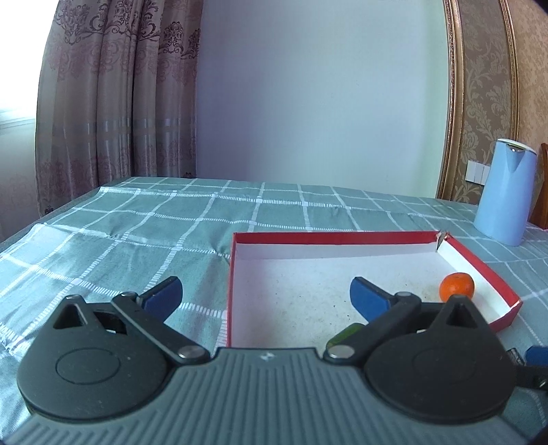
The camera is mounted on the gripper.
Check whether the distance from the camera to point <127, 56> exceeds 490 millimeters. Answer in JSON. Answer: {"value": true}
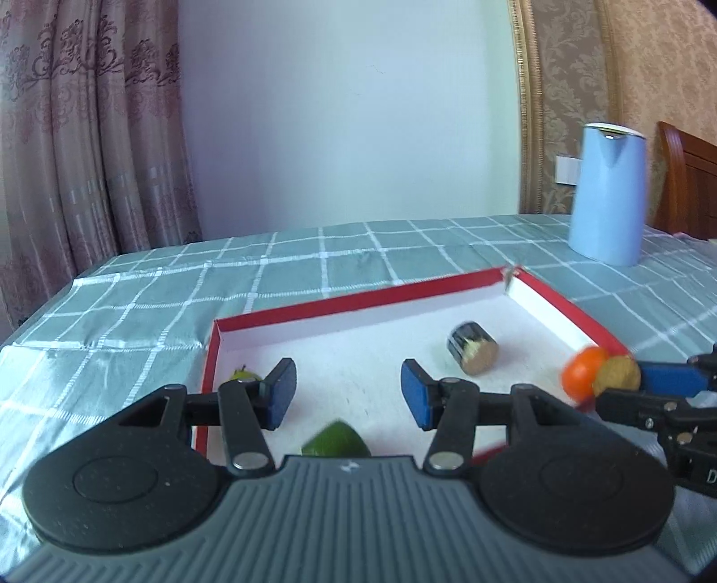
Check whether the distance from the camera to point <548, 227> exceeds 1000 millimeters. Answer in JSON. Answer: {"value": false}
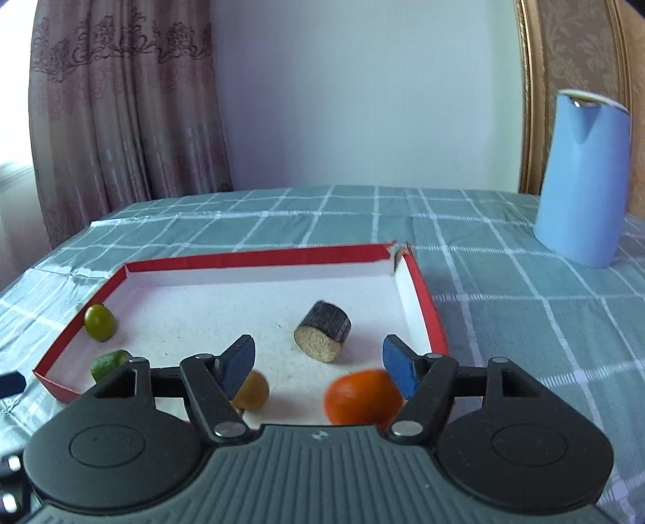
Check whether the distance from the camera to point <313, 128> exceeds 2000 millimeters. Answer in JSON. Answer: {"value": false}
